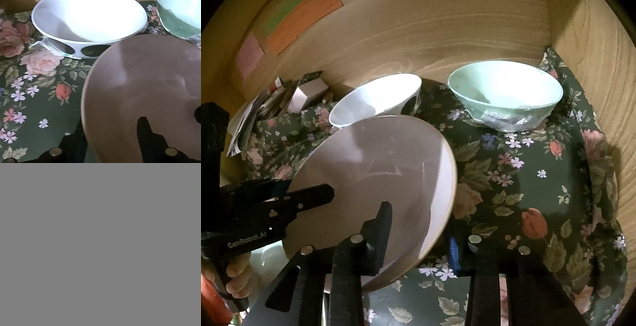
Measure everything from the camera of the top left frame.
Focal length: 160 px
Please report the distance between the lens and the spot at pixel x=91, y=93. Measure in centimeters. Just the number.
11.5
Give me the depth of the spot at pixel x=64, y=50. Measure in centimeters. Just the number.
16.8
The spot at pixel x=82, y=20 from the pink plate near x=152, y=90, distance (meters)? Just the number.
0.147
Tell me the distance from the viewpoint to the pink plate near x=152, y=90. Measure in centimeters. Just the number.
15.4
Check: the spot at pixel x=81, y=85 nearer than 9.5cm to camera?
no
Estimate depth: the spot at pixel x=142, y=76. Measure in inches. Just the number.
6.1
